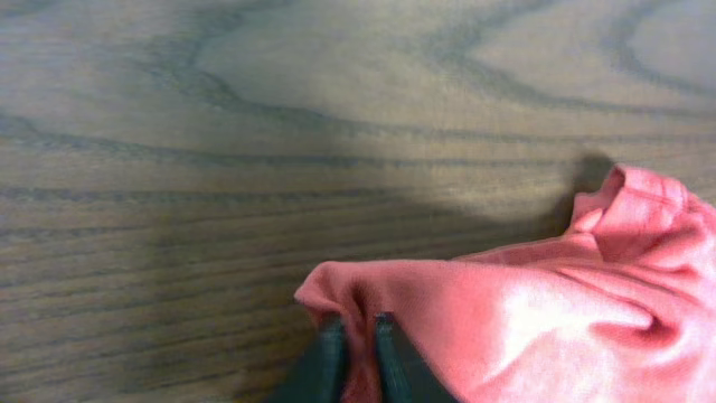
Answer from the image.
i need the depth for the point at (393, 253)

~13.4 cm

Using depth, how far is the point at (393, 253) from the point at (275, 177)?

~5.1 cm

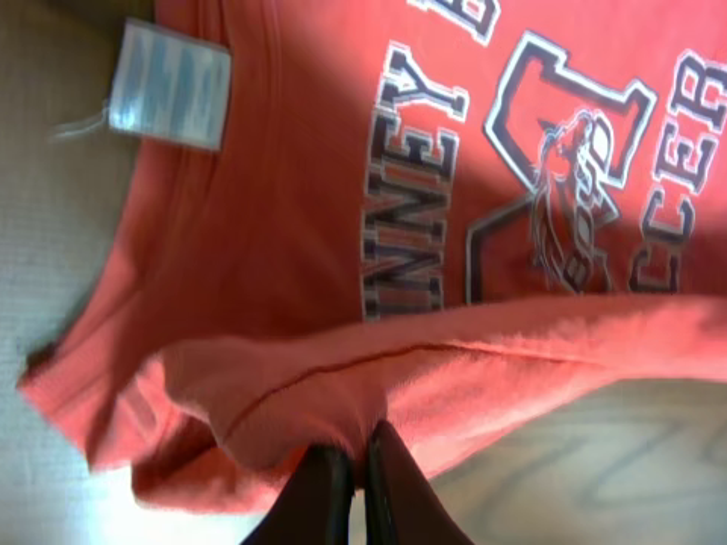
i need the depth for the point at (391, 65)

~20.0 cm

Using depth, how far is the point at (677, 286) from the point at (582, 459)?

~12.8 cm

